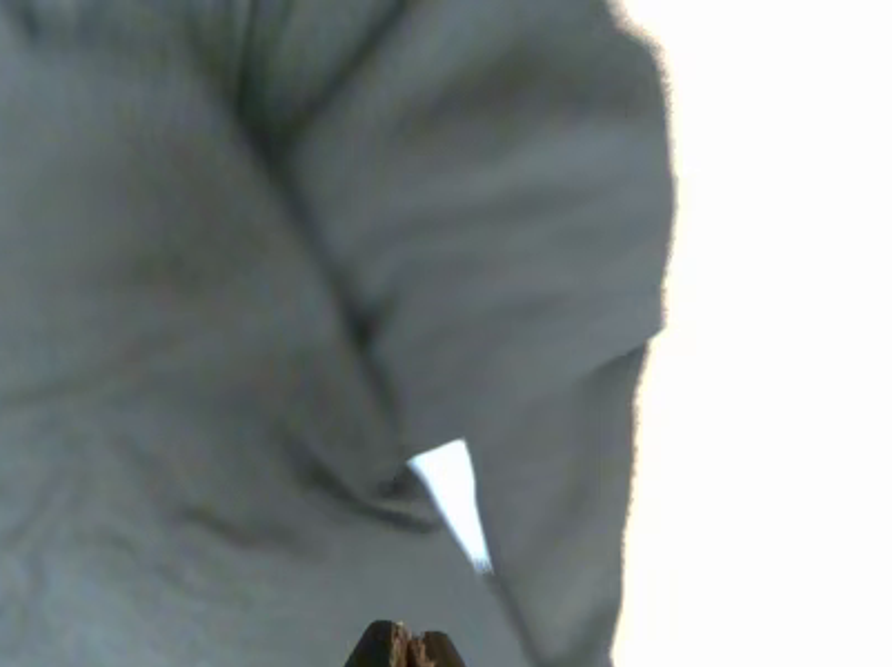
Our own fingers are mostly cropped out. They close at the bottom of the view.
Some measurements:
<question>What forward distance along the tool axis separates the fingertips from the black garment at (152, 256)? In cm, please.</question>
<answer>About 18 cm.</answer>
<question>Does the black garment at (152, 256) sit on the left-hand side of the gripper in this picture?</question>
<answer>Yes.</answer>
